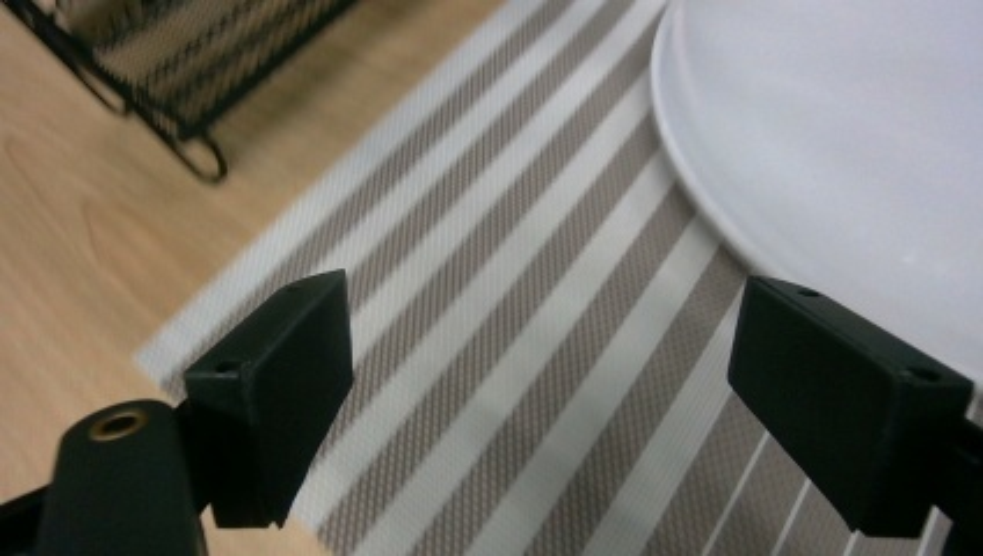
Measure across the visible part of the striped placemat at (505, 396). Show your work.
Physical size ≈ 14.5 cm
Opposite edges: (296, 511), (741, 267)
Size in pixels = √((741 − 296)² + (511 − 267)²) = 508 px
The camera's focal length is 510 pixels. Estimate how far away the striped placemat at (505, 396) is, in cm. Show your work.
Distance = focal length × physical size ÷ size in pixels = 510 × 14.5 ÷ 508 = 14.6 cm
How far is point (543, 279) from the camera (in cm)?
15.7
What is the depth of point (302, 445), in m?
0.08
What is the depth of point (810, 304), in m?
0.08
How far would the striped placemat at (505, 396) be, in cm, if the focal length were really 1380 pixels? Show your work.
Distance = focal length × physical size ÷ size in pixels = 1380 × 14.5 ÷ 508 = 39.4 cm
